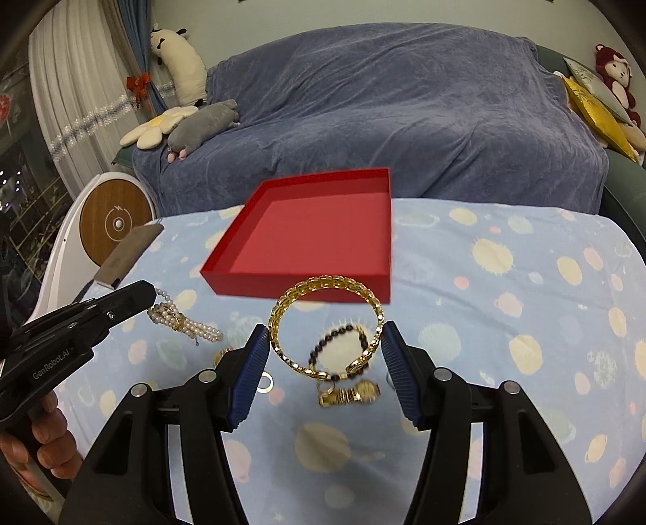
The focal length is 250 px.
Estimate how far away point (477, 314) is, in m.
0.23
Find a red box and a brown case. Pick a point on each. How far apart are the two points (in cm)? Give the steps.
Red box: at (303, 226), depth ~ 40.6 cm
Brown case: at (128, 250), depth ~ 48.0 cm
Gap across the image ~ 45.2 cm
Depth gap = 48.0 - 40.6 = 7.4 cm
Total distance = sqrt(gap across the image**2 + depth gap**2) = sqrt(45.2**2 + 7.4**2) = 45.8 cm
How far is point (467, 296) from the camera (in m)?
0.25
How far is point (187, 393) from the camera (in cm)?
6.5
